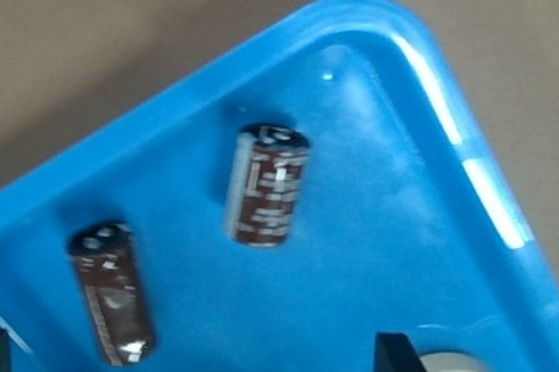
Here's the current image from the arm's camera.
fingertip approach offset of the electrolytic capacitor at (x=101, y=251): 10.0 centimetres
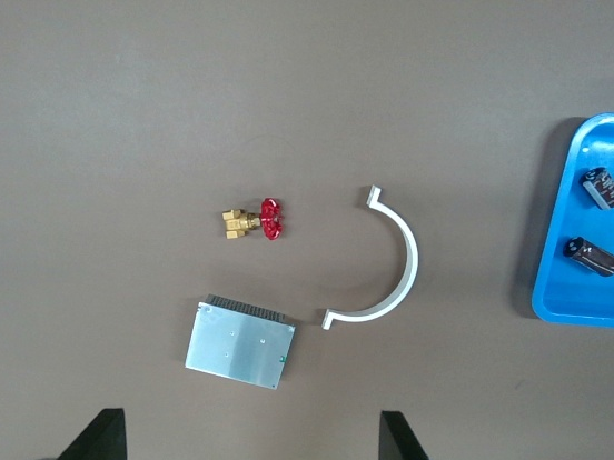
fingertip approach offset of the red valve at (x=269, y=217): 37.0 centimetres
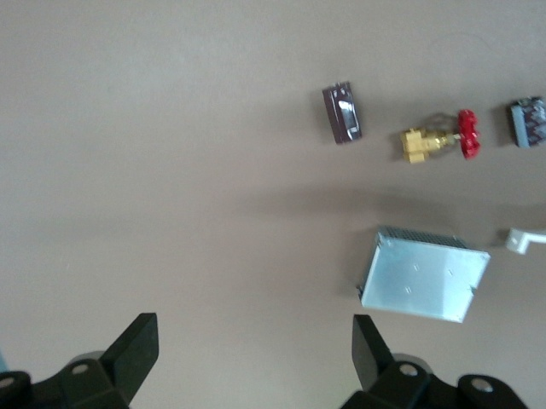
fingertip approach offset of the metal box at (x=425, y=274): 23.0 centimetres
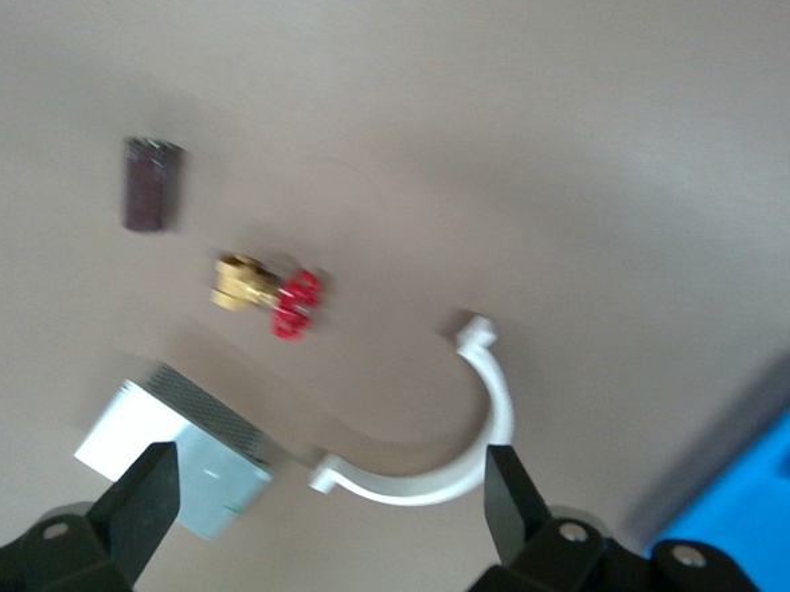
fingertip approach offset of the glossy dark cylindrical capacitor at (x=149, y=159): 19.6 centimetres
